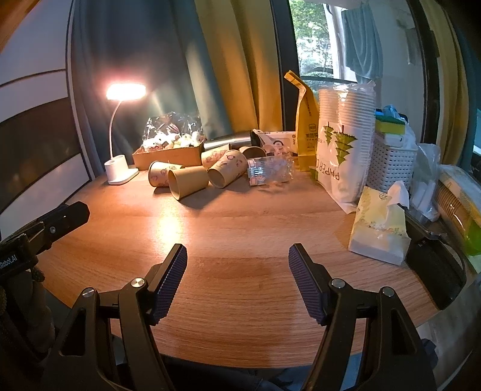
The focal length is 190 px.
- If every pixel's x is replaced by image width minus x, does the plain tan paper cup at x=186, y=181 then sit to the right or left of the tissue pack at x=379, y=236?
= right
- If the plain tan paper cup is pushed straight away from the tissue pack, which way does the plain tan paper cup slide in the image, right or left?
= left
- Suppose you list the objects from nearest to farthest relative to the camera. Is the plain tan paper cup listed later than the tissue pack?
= yes
